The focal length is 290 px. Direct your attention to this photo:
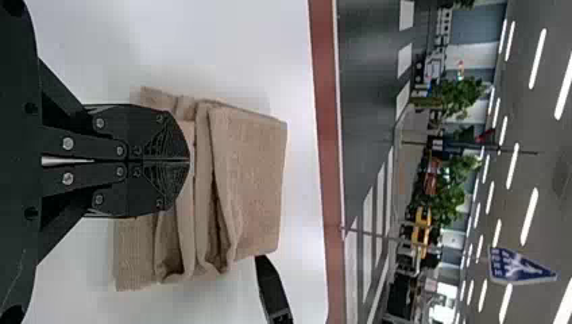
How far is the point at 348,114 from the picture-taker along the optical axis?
3.476 meters

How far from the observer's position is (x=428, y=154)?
39.236 feet

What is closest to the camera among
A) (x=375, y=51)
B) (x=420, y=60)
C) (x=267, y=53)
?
(x=267, y=53)

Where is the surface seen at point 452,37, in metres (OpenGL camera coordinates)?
(6.985, 5.190, -12.153)

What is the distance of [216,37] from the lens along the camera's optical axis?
0.329 m

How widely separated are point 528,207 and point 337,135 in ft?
16.689

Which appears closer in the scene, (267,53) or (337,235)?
(267,53)

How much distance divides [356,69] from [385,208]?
367.0 centimetres

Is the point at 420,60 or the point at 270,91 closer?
the point at 270,91

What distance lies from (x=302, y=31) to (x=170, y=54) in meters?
0.281

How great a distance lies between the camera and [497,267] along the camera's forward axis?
8.865ft

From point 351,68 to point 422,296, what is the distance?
26.805 ft

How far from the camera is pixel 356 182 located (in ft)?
13.584

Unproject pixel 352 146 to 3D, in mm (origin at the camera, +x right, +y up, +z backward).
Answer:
(858, 184, -3771)

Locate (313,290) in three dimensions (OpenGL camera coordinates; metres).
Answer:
(0.064, -0.304, -0.680)

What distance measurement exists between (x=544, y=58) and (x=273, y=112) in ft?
26.212

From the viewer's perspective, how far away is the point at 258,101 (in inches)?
16.20

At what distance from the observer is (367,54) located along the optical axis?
3.934 m

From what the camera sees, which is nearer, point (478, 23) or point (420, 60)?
point (420, 60)

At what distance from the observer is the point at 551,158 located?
196.16 inches

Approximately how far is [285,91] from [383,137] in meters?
5.204

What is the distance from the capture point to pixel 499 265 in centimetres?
272.8

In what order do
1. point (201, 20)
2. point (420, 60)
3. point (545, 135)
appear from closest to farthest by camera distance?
point (201, 20) → point (545, 135) → point (420, 60)
